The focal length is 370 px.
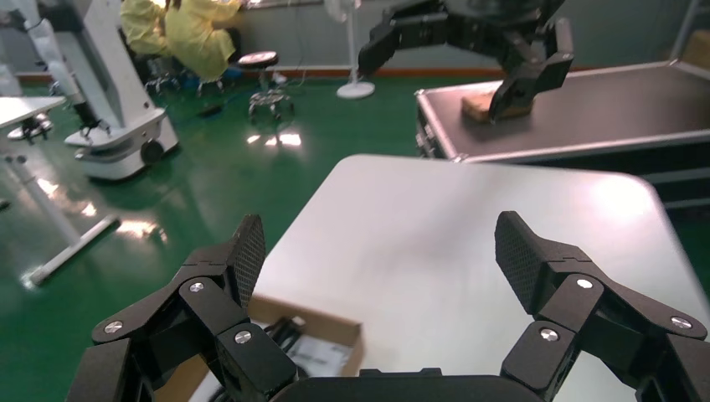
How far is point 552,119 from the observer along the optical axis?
144.4 centimetres

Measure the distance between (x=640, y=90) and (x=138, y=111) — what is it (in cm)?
285.4

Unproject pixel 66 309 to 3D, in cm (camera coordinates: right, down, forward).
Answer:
(-126.8, 45.6, 158.1)

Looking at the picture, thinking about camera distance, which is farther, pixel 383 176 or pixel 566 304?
pixel 383 176

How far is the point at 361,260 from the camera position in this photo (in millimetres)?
562

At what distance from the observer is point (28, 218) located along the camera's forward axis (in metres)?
2.131

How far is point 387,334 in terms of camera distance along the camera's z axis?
46.2 centimetres

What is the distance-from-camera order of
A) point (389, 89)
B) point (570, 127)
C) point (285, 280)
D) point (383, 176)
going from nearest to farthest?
point (285, 280) < point (383, 176) < point (570, 127) < point (389, 89)

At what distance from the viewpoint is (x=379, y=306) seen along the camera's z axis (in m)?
0.497

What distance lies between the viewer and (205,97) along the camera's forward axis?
138.42 inches

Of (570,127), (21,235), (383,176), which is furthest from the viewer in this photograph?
(21,235)

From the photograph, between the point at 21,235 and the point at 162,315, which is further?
the point at 21,235

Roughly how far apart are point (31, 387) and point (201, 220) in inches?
37.99

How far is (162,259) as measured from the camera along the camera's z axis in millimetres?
1793

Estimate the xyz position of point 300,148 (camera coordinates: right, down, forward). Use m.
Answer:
(-0.392, -0.406, 2.604)

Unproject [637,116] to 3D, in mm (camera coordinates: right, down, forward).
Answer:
(1113, -351, 1425)

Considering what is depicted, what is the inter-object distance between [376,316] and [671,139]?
54.71 inches

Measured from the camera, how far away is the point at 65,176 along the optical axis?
97.07 inches

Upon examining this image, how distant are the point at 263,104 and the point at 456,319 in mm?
2912

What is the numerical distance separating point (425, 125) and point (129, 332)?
1.634 metres

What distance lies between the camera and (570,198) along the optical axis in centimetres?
66.2

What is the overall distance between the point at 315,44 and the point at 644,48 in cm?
279.2

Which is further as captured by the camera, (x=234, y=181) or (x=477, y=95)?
(x=234, y=181)
